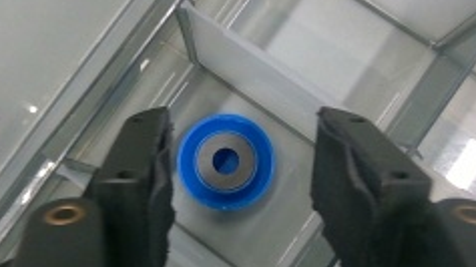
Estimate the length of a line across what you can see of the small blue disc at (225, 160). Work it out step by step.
Real size ≈ 2.8 cm
Opposite edges: (225, 115), (225, 209)
Size in pixels = 209 - 115 = 94 px
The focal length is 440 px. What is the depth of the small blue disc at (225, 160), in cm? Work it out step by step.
Distance = focal length · real size / size in pixels = 440 · 2.8 / 94 = 13.1 cm
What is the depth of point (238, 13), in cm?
14.5
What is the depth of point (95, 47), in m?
0.14
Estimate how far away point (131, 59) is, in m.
0.14
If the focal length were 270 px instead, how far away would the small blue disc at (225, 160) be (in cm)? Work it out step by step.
Distance = focal length · real size / size in pixels = 270 · 2.8 / 94 = 8.0 cm
